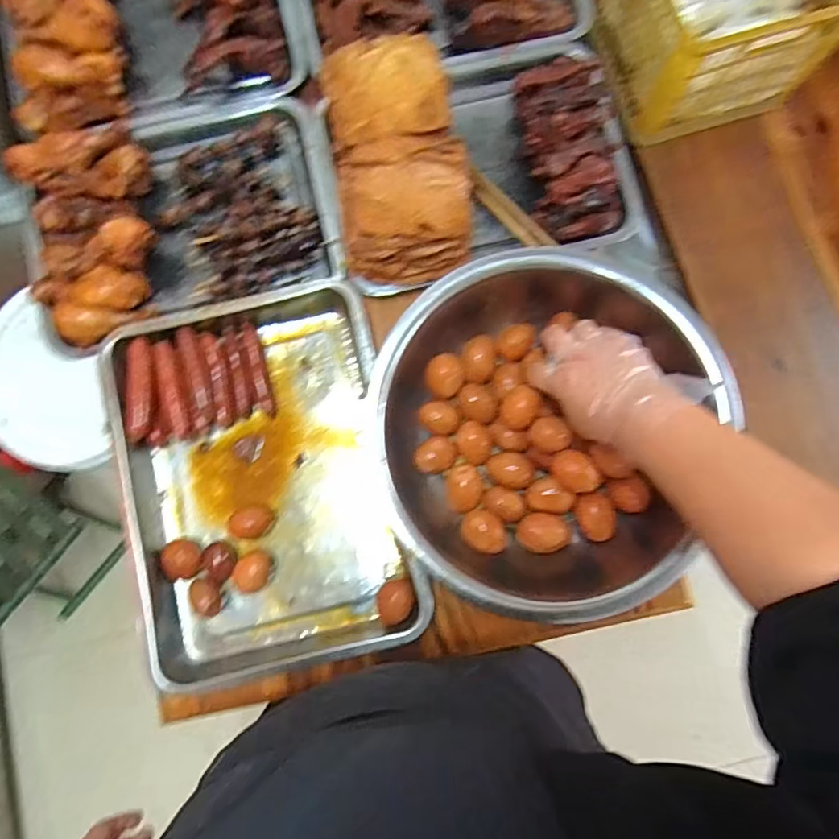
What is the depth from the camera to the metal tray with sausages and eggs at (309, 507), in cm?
58.6
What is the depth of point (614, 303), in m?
0.505
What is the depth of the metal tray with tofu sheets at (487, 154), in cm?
61.1
